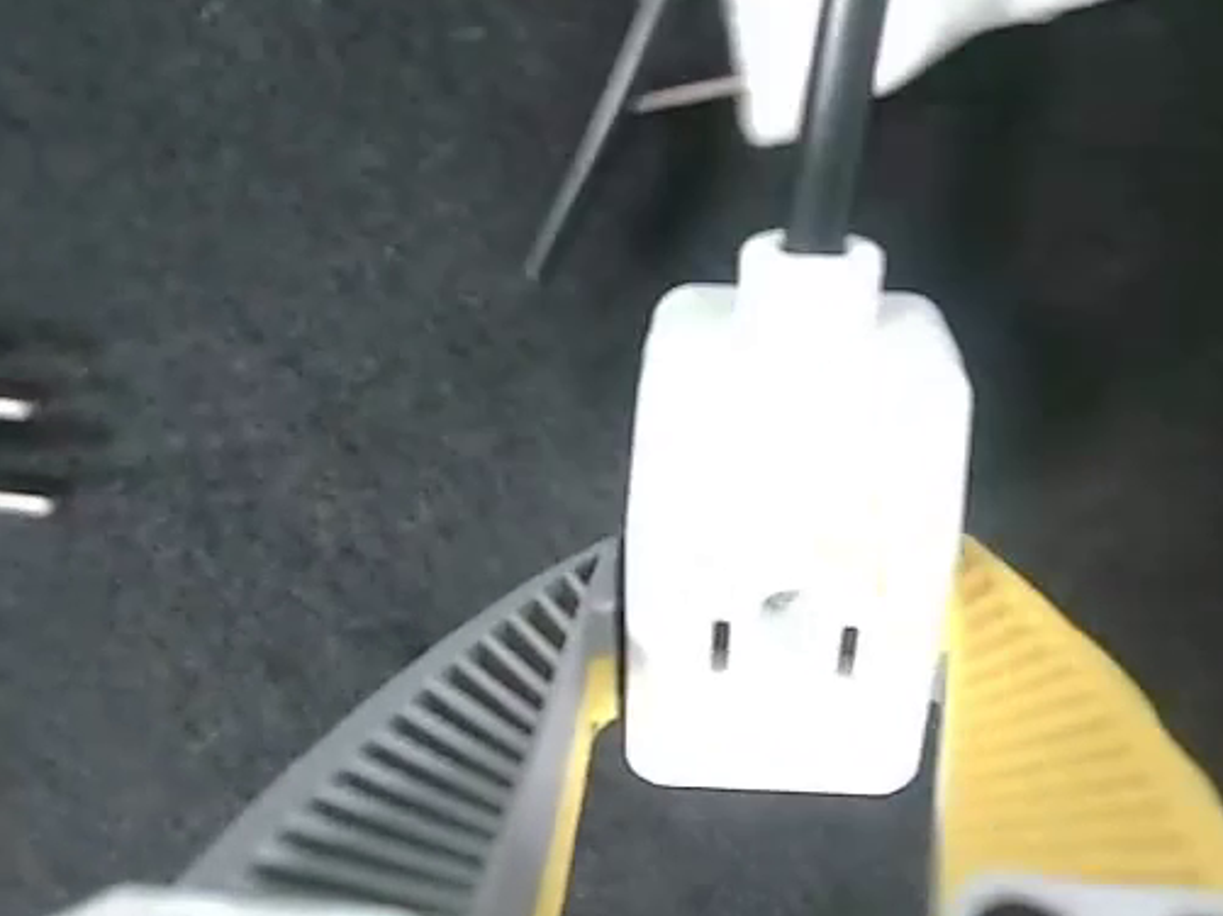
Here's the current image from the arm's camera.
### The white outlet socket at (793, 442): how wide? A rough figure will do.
About 3 centimeters, judging by the image.

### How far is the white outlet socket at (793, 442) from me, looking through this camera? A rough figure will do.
Depth: 10 centimeters.

